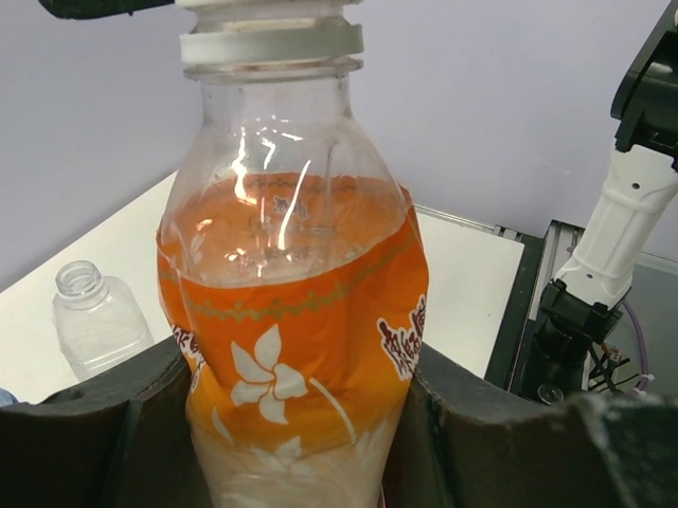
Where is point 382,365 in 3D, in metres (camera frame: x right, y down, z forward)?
(0.008, 0.019, 0.079)

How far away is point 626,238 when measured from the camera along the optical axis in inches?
17.97

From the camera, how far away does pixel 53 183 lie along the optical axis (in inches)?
28.14

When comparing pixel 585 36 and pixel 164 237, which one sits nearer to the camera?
pixel 164 237

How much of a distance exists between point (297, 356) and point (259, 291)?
12 mm

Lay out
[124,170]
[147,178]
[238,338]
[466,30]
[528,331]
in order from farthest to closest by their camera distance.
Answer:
[147,178], [124,170], [466,30], [528,331], [238,338]

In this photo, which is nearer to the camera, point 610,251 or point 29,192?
point 610,251

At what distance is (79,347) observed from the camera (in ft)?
1.38

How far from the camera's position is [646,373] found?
619 millimetres

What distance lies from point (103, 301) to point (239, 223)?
40.5 cm

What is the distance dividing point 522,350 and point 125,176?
2.444ft

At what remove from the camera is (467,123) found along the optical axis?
0.81 metres

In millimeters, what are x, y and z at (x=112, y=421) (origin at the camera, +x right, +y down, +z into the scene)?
(-31, 23, 61)

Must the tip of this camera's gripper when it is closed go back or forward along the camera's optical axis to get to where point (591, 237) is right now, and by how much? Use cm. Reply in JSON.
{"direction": "forward", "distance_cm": 33.4}

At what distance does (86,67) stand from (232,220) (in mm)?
790

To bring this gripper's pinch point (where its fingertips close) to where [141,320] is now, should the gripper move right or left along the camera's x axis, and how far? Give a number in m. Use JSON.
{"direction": "left", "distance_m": 0.193}

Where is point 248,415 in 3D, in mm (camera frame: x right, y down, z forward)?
(-15, 26, 74)

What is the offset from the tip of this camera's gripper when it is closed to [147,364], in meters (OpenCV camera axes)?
(-0.027, 0.004, -0.058)

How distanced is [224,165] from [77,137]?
79.0 cm

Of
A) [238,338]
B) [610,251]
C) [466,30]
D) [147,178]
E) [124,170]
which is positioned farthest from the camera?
[147,178]

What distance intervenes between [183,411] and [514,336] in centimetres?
64.6

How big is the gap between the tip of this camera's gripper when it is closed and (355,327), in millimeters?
76

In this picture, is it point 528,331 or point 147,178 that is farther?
point 147,178

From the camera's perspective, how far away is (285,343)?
7.0 cm

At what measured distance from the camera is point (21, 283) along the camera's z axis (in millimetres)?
700

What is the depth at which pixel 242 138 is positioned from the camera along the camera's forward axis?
77 mm

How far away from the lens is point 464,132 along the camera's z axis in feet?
2.71
